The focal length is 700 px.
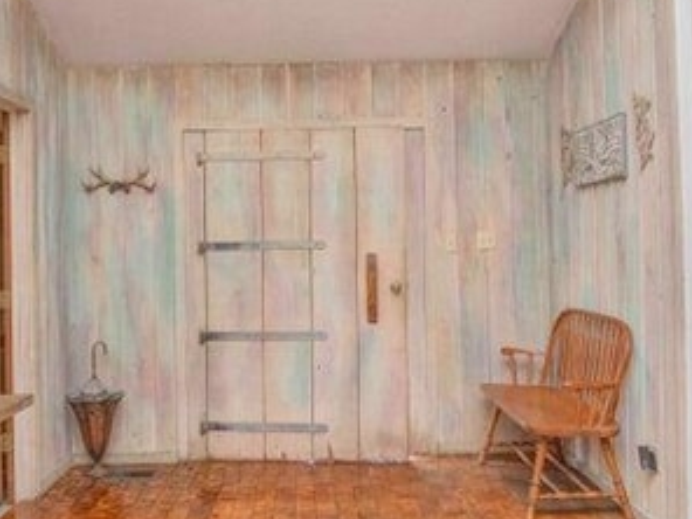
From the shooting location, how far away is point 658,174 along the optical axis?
2855 millimetres

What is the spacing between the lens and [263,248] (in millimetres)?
4029

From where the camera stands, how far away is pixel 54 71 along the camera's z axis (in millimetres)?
3833

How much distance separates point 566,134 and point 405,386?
1.67 metres

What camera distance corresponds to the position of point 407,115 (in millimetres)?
4075

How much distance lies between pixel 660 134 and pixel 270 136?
82.0 inches

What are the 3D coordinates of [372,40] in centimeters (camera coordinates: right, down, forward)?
(14, -122, 388)

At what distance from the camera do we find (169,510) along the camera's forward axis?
3273 millimetres

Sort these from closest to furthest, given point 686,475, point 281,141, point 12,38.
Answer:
1. point 686,475
2. point 12,38
3. point 281,141

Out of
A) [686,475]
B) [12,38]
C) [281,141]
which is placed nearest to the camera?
[686,475]

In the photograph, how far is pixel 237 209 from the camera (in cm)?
402

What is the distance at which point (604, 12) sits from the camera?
11.0 ft

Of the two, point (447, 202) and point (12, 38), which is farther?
point (447, 202)

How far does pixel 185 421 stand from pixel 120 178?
1464 millimetres

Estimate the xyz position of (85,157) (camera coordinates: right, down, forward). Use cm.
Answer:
(-153, -60, 402)

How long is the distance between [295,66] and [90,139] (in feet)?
4.20

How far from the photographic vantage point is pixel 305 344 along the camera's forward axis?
4056 millimetres

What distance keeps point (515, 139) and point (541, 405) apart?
158 centimetres

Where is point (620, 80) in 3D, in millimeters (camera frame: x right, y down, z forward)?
(1228, -809, 3187)

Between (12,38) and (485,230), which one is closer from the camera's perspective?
(12,38)

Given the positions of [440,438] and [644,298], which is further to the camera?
[440,438]

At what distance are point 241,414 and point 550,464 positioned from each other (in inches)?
67.8

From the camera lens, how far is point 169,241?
4034 mm
